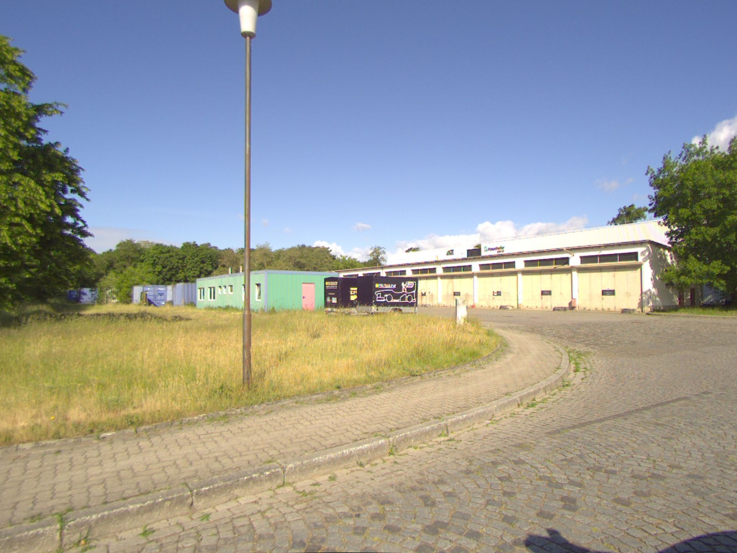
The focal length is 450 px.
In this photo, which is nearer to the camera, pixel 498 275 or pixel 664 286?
pixel 664 286

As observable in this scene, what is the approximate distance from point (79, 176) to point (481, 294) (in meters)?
43.4

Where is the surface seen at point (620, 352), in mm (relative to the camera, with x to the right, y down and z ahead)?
(6454, 1872, 11943)

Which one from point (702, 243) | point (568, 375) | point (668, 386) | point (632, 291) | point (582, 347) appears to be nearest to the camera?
point (668, 386)

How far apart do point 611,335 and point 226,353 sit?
13.6 metres

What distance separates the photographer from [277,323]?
13.4m

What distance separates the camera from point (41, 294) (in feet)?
140

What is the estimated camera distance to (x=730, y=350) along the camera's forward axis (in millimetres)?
12068

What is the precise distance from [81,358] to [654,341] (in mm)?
14991

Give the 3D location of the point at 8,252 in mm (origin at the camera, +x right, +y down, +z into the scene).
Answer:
(-11162, -709, 13524)

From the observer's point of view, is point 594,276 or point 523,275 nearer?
point 594,276

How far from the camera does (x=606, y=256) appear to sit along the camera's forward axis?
43.9 meters

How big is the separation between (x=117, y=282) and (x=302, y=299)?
42075mm

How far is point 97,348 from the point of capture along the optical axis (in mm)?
9204

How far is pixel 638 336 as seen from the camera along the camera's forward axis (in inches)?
616

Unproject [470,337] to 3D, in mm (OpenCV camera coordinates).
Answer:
(2613, 1511, 11823)

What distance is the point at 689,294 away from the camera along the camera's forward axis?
139 feet

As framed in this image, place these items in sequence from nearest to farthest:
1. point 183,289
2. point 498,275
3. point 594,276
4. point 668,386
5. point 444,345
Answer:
1. point 668,386
2. point 444,345
3. point 594,276
4. point 183,289
5. point 498,275

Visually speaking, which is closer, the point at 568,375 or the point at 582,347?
the point at 568,375

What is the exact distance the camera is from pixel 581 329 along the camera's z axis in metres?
18.4

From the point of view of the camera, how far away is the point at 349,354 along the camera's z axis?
8.66m

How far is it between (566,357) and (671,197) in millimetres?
33567

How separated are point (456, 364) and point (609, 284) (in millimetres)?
36790
